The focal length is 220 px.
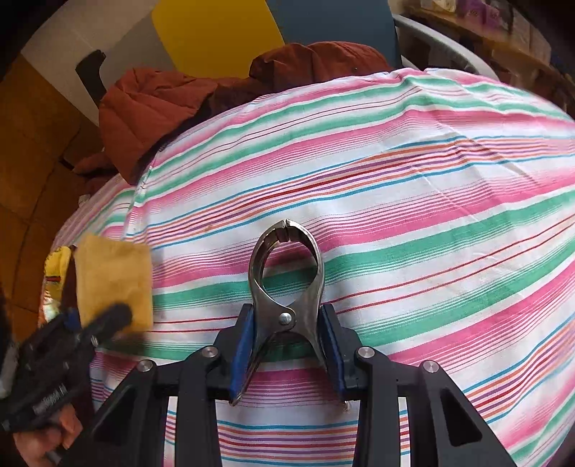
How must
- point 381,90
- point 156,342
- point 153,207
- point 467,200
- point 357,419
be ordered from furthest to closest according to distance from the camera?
point 153,207 > point 381,90 > point 156,342 > point 467,200 > point 357,419

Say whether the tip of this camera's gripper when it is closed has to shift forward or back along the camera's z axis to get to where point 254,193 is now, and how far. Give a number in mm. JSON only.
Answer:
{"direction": "forward", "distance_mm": 45}

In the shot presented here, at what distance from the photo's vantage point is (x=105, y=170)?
35.1 centimetres

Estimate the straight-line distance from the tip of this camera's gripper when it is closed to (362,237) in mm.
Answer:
66

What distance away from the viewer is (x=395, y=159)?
0.471ft

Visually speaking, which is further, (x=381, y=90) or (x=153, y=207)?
(x=153, y=207)

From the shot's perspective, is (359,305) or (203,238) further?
(203,238)

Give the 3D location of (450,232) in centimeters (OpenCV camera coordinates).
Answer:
(10.6, -1.2, 11.5)

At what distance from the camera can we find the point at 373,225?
0.441 feet

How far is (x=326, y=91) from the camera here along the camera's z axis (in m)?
0.20

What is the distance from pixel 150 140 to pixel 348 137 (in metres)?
0.27

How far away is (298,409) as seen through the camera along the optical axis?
0.11 metres

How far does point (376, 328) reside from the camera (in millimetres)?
112

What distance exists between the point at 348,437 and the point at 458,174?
0.634 feet

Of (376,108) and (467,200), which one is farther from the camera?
(376,108)

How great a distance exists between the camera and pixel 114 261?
0.12 m

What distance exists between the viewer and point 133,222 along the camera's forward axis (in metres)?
0.22

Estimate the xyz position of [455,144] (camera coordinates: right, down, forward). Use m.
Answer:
(0.142, -0.089, 0.129)

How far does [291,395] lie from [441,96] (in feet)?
0.95

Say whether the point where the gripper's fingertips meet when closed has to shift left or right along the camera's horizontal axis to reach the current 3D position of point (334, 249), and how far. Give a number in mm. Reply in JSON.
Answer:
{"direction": "right", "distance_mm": 29}

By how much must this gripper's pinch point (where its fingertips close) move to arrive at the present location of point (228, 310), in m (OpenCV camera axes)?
(-0.040, 0.004, 0.015)

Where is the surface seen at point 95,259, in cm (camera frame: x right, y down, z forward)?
(-13.7, 0.6, 11.5)

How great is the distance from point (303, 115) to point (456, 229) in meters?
0.17

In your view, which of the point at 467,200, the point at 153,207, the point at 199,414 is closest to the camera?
the point at 199,414

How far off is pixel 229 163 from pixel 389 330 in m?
0.20

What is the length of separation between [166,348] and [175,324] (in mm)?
23

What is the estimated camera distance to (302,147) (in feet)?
0.58
